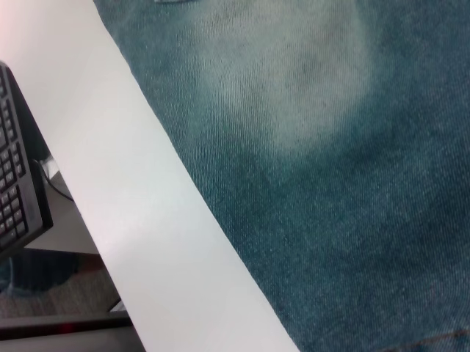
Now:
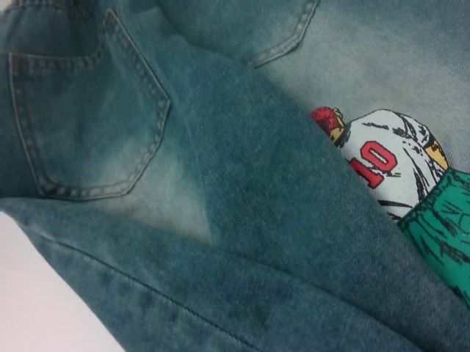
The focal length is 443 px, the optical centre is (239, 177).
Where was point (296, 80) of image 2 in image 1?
out of view
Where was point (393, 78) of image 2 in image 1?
out of view
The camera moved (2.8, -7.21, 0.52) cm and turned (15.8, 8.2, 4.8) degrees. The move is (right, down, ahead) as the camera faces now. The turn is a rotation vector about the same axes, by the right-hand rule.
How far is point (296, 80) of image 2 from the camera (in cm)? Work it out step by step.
Same point in image 1: out of view, so can't triangulate
Estimated depth ≈ 27.5 cm
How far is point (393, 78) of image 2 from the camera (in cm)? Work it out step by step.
Same point in image 1: out of view, so can't triangulate
Estimated depth ≈ 24.9 cm
